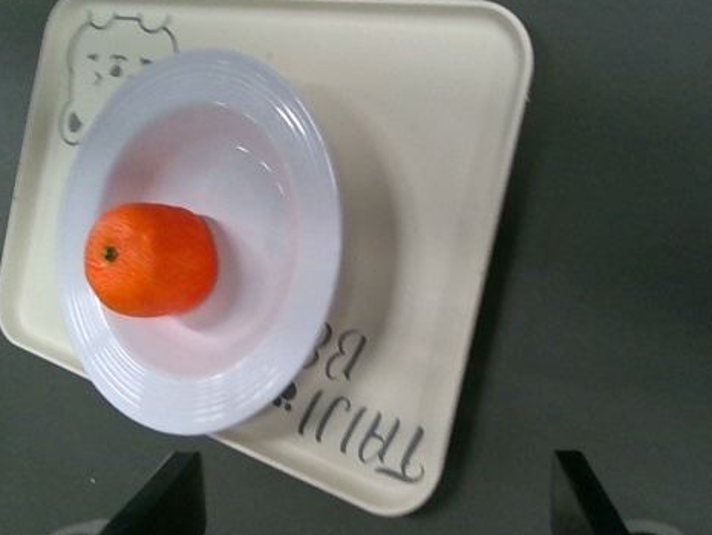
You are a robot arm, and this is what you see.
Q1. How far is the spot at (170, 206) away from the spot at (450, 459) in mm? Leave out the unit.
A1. 221

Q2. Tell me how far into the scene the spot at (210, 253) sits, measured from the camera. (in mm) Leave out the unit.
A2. 373

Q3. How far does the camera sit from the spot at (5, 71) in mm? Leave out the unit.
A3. 519

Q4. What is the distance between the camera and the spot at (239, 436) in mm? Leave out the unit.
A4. 371

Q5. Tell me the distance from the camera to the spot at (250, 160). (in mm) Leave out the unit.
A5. 367

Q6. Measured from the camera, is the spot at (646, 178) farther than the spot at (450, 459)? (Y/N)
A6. N

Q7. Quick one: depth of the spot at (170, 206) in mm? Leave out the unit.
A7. 370

